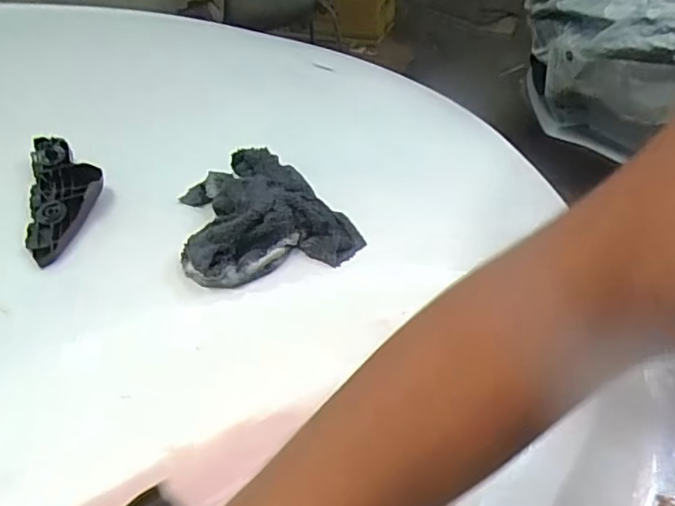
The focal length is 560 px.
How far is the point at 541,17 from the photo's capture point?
182.6cm

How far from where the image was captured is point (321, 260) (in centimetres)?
52.2

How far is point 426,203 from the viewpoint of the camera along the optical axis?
3.722 feet

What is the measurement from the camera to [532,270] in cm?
22.5

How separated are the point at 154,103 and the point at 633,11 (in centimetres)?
120.2

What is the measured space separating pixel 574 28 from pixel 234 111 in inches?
43.80

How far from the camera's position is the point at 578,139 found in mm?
1712

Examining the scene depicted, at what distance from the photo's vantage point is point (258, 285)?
0.483 m

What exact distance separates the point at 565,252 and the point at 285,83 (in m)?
0.800

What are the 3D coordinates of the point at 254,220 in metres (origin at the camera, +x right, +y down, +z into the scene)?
(-0.072, -0.028, 0.484)

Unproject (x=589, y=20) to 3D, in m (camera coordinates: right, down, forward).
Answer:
(0.691, -0.638, 1.536)

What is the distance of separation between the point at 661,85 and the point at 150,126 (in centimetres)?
130.9

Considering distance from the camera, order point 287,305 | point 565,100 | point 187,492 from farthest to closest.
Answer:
point 565,100 → point 287,305 → point 187,492

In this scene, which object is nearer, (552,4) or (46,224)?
(46,224)

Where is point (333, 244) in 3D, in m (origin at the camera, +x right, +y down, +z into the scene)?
(-0.003, -0.008, 0.533)

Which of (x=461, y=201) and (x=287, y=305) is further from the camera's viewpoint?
(x=461, y=201)

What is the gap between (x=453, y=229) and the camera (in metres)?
1.174

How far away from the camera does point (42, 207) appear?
0.509 m

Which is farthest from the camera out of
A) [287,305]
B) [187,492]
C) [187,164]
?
[187,164]

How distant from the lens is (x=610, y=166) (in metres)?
1.626

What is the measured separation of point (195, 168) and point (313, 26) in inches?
62.41

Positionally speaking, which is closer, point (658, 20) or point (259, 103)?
point (259, 103)

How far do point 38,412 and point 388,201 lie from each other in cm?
84.7
